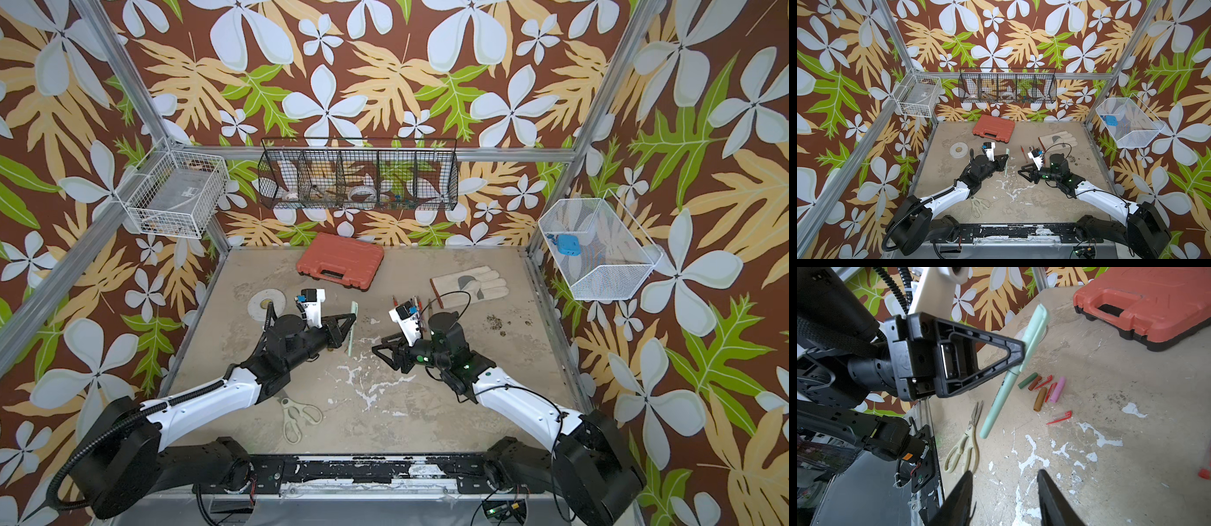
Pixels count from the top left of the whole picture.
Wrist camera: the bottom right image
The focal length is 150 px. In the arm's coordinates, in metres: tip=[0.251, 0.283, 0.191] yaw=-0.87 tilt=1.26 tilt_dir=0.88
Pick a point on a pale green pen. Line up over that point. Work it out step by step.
Pale green pen: pixel (999, 401)
Going straight down, the gripper lands at: (1061, 512)
Offset right in the image ≈ -0.006 m
Offset up in the image ≈ 0.067 m
Image right, in the arm's axes = (cos(yaw), sin(yaw)) = (cos(-0.87), sin(-0.87)) = (0.645, -0.764)
Image up, in the arm's axes = (-sin(yaw), cos(yaw)) = (0.764, 0.645)
Move = offset right * image right + offset up * image up = -0.006 * (0.645, -0.764) + 0.067 * (0.764, 0.645) = (0.047, 0.048) m
New position = tip + move = (0.251, 0.283) + (0.047, 0.048) = (0.298, 0.331) m
Distance to move = sqrt(0.047^2 + 0.048^2) = 0.067 m
Lined up already (within 0.02 m)? 0.067 >= 0.02, so no
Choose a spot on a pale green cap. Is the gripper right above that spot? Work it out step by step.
Pale green cap: pixel (1035, 327)
Going straight down, the gripper lands at: (1061, 512)
Offset right in the image ≈ 0.048 m (measured parallel to the ground, though from here the point appears left of the landing spot)
Offset up in the image ≈ 0.093 m
Image right, in the arm's axes = (cos(yaw), sin(yaw)) = (cos(-0.87), sin(-0.87)) = (0.645, -0.764)
Image up, in the arm's axes = (-sin(yaw), cos(yaw)) = (0.764, 0.645)
Move = offset right * image right + offset up * image up = 0.048 * (0.645, -0.764) + 0.093 * (0.764, 0.645) = (0.102, 0.023) m
New position = tip + move = (0.251, 0.283) + (0.102, 0.023) = (0.353, 0.306) m
Distance to move = sqrt(0.102^2 + 0.023^2) = 0.105 m
Lined up (within 0.02 m)? 0.105 >= 0.02, so no
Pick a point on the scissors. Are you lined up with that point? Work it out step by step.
Scissors: pixel (971, 432)
Going straight down, the gripper lands at: (1061, 512)
Offset right in the image ≈ -0.183 m
Offset up in the image ≈ 0.163 m
Image right, in the arm's axes = (cos(yaw), sin(yaw)) = (cos(-0.87), sin(-0.87)) = (0.645, -0.764)
Image up, in the arm's axes = (-sin(yaw), cos(yaw)) = (0.764, 0.645)
Move = offset right * image right + offset up * image up = -0.183 * (0.645, -0.764) + 0.163 * (0.764, 0.645) = (0.006, 0.245) m
New position = tip + move = (0.251, 0.283) + (0.006, 0.245) = (0.257, 0.528) m
Distance to move = sqrt(0.006^2 + 0.245^2) = 0.245 m
Lined up (within 0.02 m)? 0.245 >= 0.02, so no
